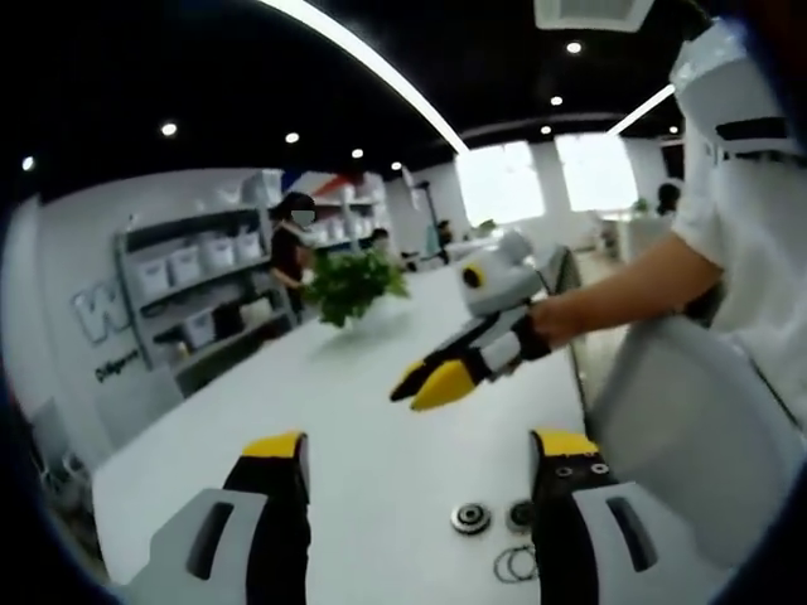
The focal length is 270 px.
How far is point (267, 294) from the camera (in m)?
2.693
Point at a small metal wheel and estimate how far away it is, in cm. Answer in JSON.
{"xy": [469, 517], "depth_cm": 22.3}
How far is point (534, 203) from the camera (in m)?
4.350
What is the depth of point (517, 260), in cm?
24.1
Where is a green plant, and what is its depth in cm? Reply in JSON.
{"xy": [348, 280], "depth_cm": 82.5}
